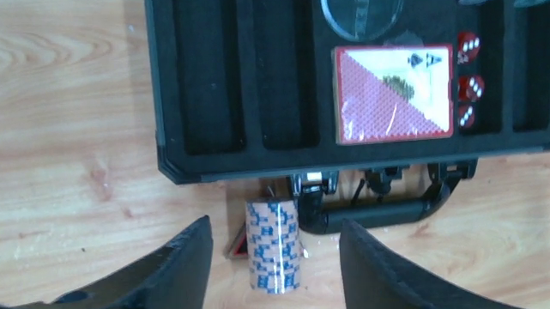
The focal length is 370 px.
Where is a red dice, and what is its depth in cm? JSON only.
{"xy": [468, 54], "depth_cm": 28.7}
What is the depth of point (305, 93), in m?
0.272
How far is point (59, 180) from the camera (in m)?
0.275
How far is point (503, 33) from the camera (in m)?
0.287
